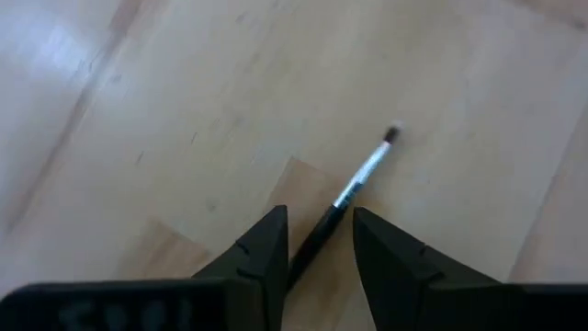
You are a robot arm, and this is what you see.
Side offset from my fingertips to the brush seen at [354, 188], in m? A rough figure will do. Use signs: + is left. -0.01
To aim straight at the brush seen at [354, 188], how far up or down in the tool frame should the gripper travel, in m? A rough figure will do. Use signs: + is down. -0.01
Give me the depth of the brush seen at [354, 188]. Answer in m. A rough figure will do. 0.11
